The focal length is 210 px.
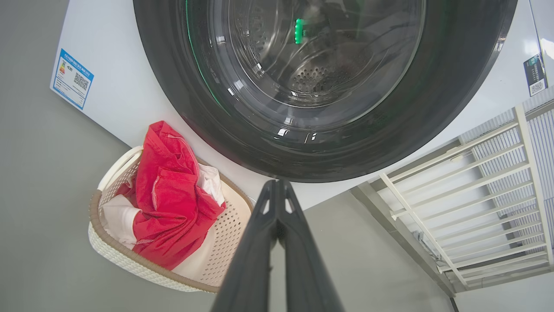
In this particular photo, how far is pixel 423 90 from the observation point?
0.304 metres

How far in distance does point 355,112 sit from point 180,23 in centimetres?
30.5

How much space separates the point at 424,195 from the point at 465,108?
1.521 m

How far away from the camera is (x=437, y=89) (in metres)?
0.294

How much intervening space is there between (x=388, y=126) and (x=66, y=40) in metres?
0.603

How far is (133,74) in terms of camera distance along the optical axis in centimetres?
38.5

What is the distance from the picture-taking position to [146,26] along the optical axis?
30.0cm

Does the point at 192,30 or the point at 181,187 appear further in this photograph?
the point at 181,187

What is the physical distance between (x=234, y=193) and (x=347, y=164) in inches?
10.99

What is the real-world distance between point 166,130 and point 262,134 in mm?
199

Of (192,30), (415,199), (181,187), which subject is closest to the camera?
(192,30)

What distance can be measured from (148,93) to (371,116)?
41.7 cm

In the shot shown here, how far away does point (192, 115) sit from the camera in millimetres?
373

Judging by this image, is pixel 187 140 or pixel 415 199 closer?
pixel 187 140

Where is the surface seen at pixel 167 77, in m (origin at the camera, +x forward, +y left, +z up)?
(0.341, 0.185, 0.147)

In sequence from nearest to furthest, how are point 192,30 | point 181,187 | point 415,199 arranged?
point 192,30, point 181,187, point 415,199

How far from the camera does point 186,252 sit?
44.0cm

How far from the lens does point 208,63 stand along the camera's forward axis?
0.336m

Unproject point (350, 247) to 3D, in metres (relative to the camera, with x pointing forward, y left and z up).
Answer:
(1.158, -0.394, -0.451)

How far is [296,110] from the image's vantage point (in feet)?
1.335

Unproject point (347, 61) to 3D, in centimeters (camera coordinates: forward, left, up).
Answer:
(34.9, -11.4, 17.5)

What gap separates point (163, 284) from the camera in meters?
0.358

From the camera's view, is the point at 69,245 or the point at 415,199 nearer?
the point at 69,245
